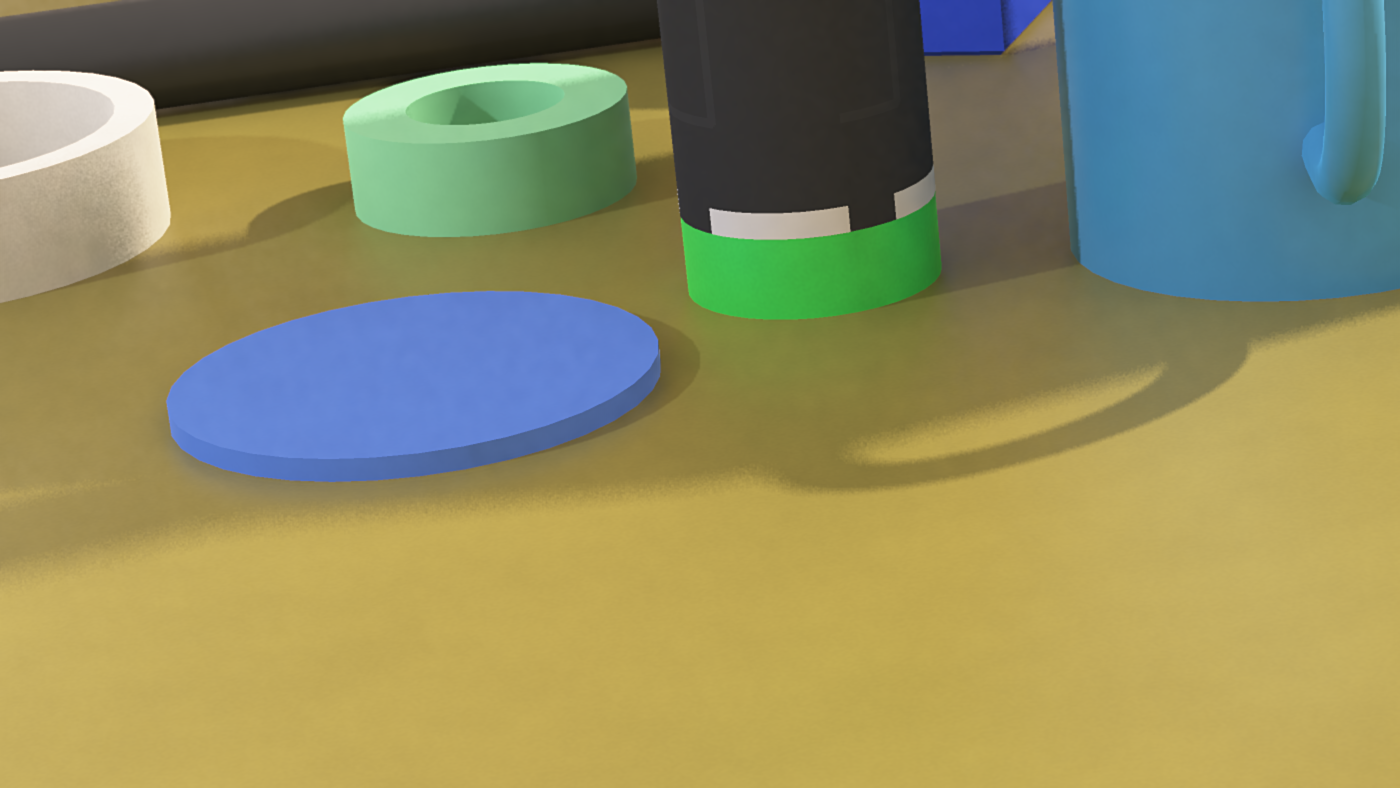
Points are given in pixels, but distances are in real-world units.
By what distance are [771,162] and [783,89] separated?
0.014m

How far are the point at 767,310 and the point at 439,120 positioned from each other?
12.7 centimetres

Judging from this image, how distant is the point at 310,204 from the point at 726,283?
0.130m

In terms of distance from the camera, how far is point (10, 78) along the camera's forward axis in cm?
84.8

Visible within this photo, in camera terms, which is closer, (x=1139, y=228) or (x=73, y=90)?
(x=1139, y=228)

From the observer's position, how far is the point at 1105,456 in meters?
0.642

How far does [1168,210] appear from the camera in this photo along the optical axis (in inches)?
27.86

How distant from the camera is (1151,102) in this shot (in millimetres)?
703

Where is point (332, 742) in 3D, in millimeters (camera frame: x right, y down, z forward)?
(-51, 49, 566)

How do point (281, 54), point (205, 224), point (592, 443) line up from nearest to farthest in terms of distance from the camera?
point (592, 443) → point (205, 224) → point (281, 54)

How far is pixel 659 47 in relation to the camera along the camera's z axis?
0.915m

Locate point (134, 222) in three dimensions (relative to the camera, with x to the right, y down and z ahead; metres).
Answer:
(-0.111, -0.034, 0.800)

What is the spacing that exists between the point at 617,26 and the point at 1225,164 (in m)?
0.239

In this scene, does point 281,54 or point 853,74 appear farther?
point 281,54

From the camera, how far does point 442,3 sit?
898mm

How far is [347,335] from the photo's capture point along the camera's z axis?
72.6cm

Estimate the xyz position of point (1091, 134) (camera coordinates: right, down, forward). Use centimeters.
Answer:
(6.9, -4.6, 71.9)

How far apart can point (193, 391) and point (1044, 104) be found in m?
0.216

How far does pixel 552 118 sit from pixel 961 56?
0.124 m

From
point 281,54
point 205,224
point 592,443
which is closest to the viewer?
point 592,443

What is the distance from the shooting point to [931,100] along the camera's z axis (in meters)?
0.850

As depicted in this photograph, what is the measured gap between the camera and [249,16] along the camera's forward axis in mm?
894
